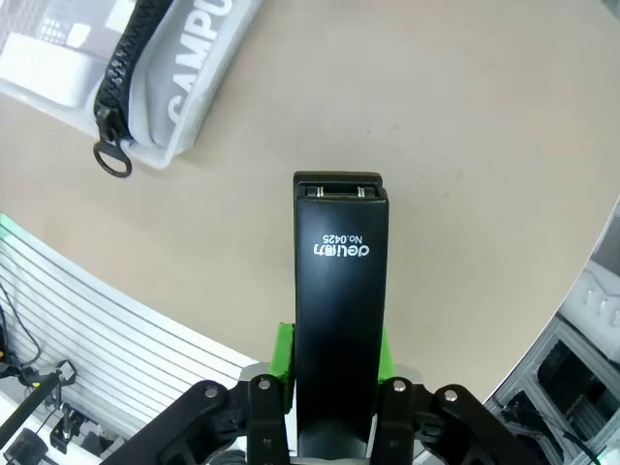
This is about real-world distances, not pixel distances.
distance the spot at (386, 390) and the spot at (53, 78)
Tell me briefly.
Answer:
Around 13.6 inches, point to point.
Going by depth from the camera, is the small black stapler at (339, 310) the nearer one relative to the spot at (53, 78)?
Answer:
yes
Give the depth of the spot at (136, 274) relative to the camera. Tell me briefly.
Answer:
Approximately 14.3 inches.
